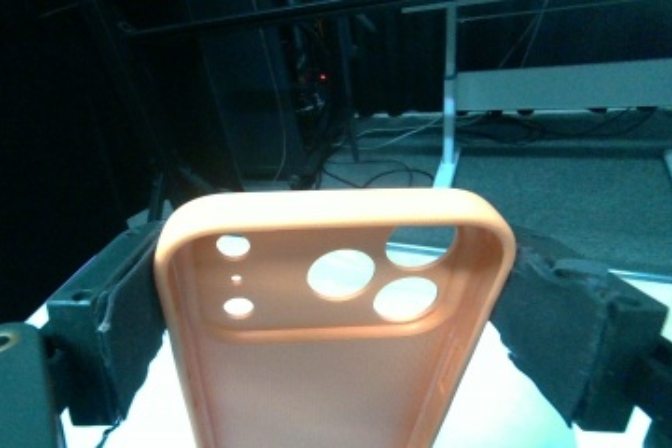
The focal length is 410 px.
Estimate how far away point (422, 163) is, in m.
1.743
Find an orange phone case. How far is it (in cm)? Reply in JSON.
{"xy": [331, 316], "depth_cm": 9.7}
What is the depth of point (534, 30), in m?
1.534
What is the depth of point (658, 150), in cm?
148.4
